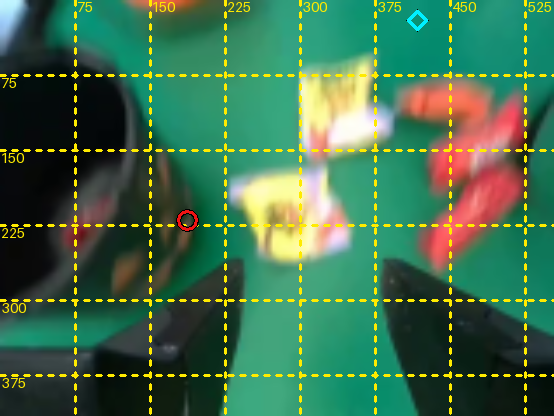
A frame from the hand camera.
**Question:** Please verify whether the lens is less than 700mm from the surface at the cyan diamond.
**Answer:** Yep.

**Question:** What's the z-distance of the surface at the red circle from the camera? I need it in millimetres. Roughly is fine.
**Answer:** 270

